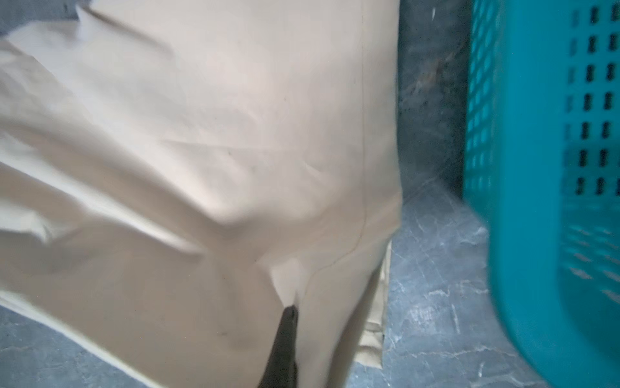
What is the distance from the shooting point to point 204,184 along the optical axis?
6.58 inches

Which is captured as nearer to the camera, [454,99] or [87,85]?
[454,99]

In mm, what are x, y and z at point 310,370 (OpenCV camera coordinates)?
(4, 49, 64)

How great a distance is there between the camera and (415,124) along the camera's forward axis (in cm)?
15.2

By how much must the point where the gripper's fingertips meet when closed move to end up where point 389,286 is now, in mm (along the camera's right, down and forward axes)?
(69, 14, 68)

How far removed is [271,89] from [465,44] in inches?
5.22

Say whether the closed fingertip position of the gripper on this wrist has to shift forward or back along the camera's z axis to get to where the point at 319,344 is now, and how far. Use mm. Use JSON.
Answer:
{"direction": "back", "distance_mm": 24}

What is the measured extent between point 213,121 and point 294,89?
0.066 m

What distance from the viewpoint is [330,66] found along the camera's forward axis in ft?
0.516

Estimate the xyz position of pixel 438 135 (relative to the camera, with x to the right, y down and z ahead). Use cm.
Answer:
(9.7, -3.7, 14.9)

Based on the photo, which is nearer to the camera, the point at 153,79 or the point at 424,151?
the point at 424,151

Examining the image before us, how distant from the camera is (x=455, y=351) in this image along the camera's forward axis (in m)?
0.153

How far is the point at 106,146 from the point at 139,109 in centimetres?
4.1

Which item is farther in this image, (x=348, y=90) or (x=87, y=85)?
(x=87, y=85)

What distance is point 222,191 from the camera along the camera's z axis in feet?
0.548

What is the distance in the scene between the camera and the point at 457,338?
15.2cm

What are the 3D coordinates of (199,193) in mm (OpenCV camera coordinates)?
(-76, 0, 168)

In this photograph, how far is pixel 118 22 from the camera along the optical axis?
17.3cm

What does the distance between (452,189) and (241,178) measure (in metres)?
0.151

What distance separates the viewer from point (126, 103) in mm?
177

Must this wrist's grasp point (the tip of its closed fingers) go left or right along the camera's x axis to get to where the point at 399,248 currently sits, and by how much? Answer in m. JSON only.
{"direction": "right", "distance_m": 0.076}

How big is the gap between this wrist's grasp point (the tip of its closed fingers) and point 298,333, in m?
0.016

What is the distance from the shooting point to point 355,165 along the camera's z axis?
16.1 cm

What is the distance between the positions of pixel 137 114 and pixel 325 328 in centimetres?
19.8

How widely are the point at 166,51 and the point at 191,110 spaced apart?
0.152ft
